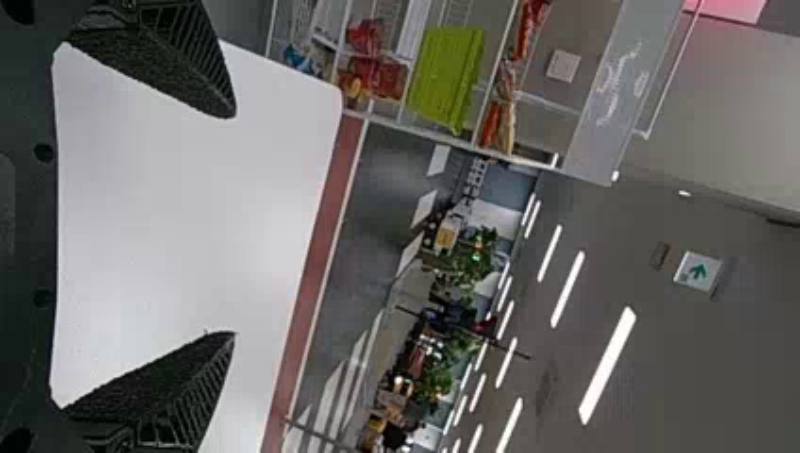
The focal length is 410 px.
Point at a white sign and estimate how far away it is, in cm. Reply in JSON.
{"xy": [693, 272], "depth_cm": 277.4}
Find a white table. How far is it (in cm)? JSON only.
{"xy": [189, 218], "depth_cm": 32.7}
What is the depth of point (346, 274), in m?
3.999
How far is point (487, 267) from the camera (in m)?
9.838
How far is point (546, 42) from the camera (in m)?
1.914
